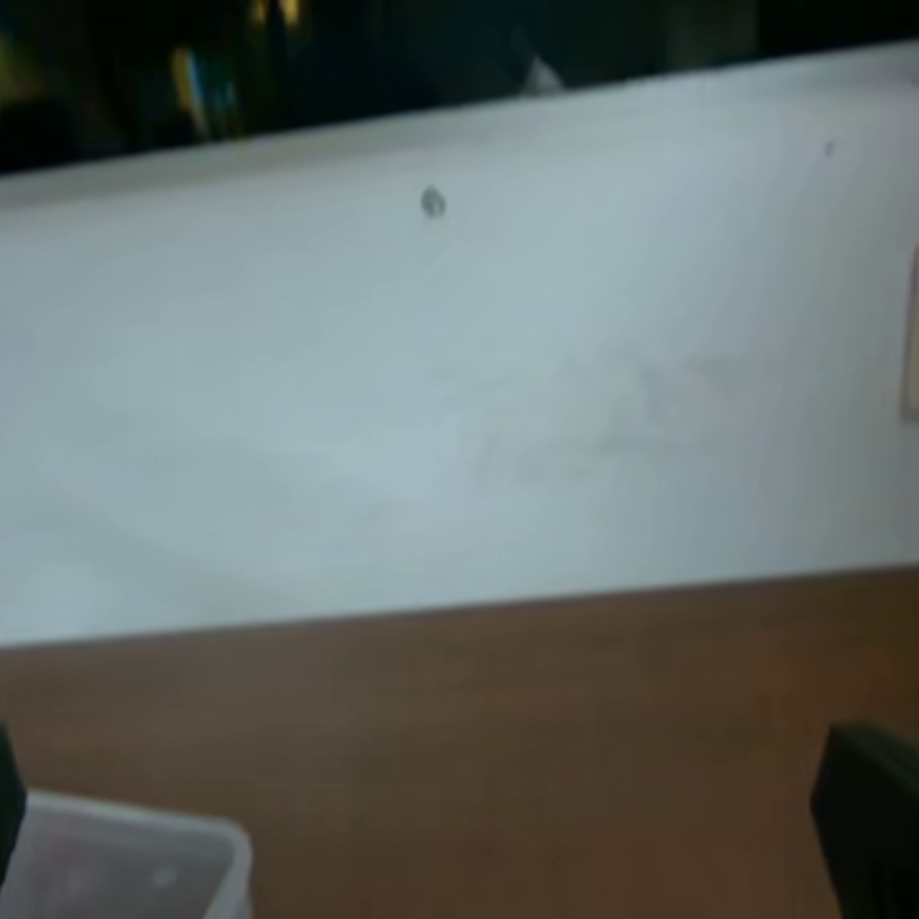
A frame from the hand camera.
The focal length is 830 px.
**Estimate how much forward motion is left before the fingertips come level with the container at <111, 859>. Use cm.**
~20.5 centimetres.

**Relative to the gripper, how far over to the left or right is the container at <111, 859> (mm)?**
Left by 146 millimetres.

